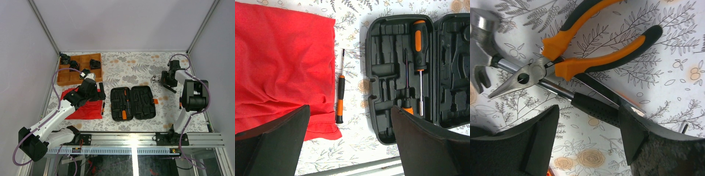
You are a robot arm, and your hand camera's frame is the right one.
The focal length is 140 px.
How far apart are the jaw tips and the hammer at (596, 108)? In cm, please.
Looks like 0.9 cm.
